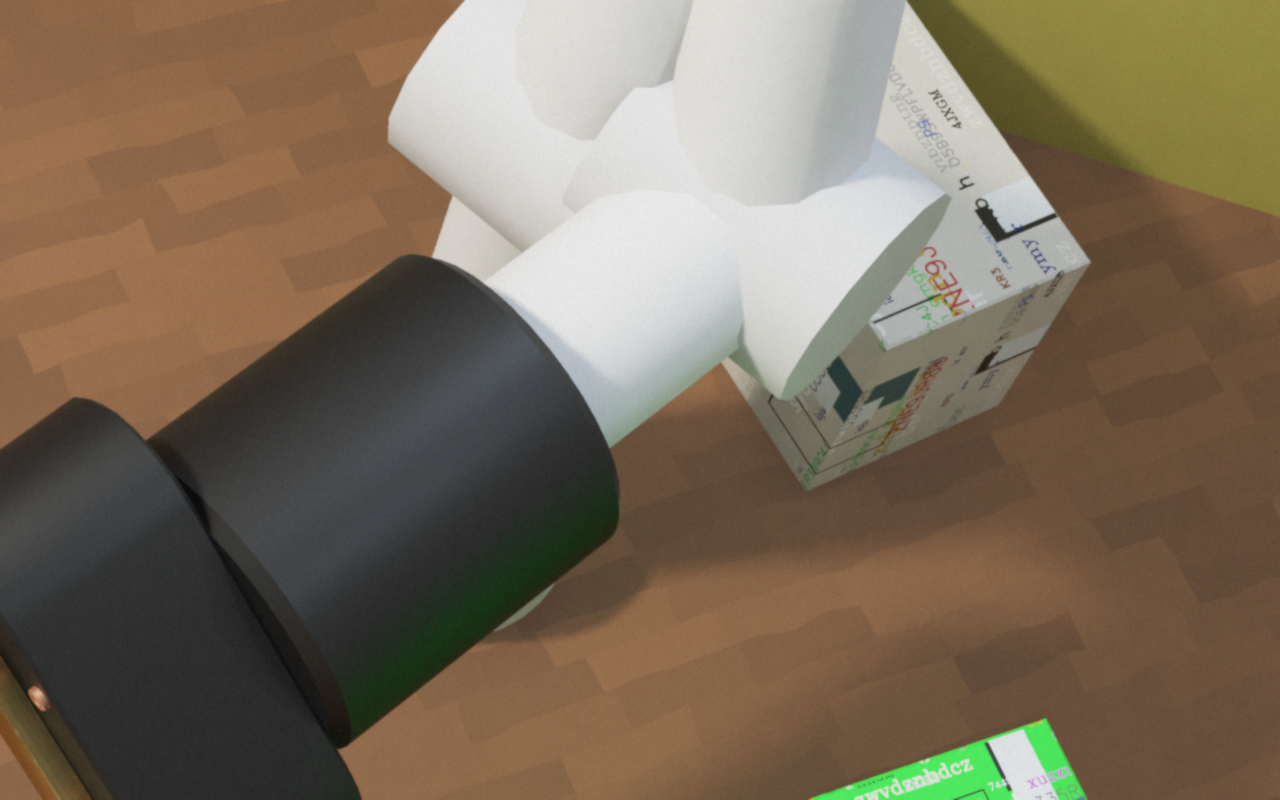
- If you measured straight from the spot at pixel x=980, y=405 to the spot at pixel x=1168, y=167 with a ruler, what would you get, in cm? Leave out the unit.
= 11.2
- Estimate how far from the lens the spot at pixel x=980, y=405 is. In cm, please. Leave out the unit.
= 95.4
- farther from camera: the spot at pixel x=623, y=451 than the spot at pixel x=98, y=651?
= yes
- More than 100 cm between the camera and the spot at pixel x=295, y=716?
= no
